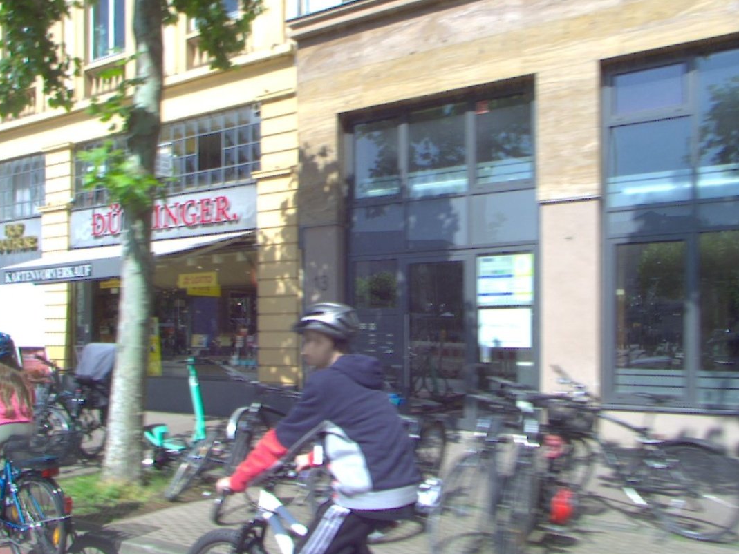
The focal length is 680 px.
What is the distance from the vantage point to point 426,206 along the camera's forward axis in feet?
32.2

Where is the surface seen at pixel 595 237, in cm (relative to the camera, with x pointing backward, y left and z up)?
(-837, -277, 45)

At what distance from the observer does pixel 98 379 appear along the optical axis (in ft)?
25.4

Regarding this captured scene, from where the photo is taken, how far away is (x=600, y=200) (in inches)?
332

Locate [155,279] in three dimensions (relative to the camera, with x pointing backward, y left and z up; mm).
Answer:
(-6498, 2045, -30)

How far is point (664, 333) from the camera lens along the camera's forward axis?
16002 millimetres

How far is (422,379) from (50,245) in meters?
13.6

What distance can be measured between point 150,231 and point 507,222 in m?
4.75

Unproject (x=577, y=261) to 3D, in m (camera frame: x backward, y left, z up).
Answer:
(-8.42, -2.57, 0.18)

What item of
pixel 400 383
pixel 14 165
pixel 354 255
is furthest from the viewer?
pixel 14 165

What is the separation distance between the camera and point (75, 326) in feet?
45.6

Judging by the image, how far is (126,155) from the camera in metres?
6.03

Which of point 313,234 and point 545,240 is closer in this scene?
point 545,240

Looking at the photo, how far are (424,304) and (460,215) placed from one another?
15.9 feet

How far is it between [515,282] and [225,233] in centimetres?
544

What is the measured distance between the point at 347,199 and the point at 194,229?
327 cm

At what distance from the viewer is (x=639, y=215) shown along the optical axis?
8316mm

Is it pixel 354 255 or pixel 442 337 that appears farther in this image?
pixel 442 337

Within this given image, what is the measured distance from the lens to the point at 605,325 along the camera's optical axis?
8.42 meters

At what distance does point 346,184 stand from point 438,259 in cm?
197

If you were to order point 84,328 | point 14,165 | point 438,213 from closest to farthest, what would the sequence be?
point 438,213 < point 84,328 < point 14,165

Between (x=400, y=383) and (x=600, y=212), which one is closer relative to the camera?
(x=400, y=383)

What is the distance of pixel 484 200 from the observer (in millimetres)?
9355
